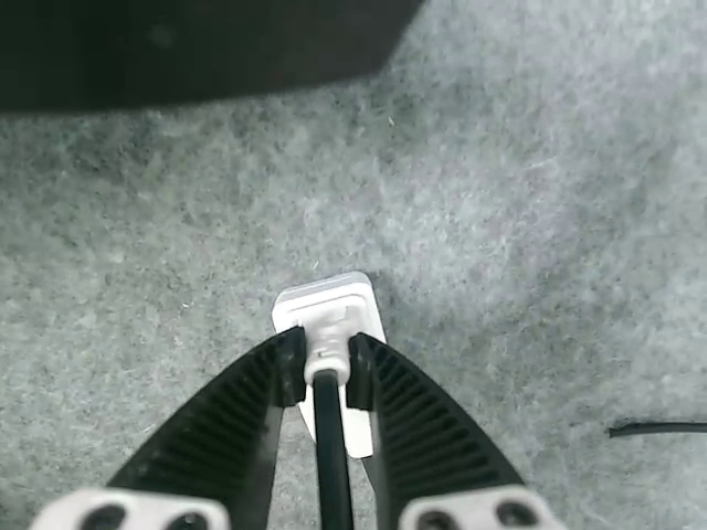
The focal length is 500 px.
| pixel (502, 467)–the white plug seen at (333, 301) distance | 66mm |
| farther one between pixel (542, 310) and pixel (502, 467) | pixel (542, 310) |
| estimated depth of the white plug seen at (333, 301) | 136mm |
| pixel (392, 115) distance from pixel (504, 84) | 28mm |
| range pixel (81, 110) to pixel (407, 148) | 82mm |
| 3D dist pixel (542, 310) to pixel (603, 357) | 27mm |
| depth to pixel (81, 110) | 123mm |
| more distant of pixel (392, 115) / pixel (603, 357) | pixel (603, 357) |
